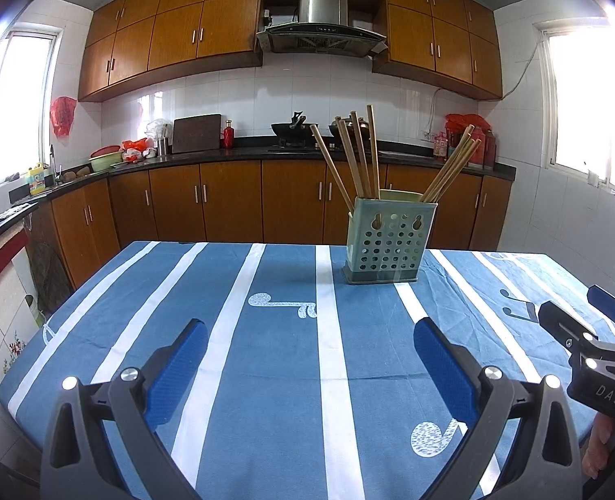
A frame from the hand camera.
More than 3000 mm between the camera and the dark counter at pixel (x=231, y=154)? no
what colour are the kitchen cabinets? The cabinets are brown.
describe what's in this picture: A robot gripper reaches over a table with a blue and white striped cloth and a perforated holder of chopsticks, in a kitchen with wooden cabinets, a dark counter and a range hood.
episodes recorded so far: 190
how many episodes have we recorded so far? We've recorded 190 episodes so far.
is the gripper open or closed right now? It's open.
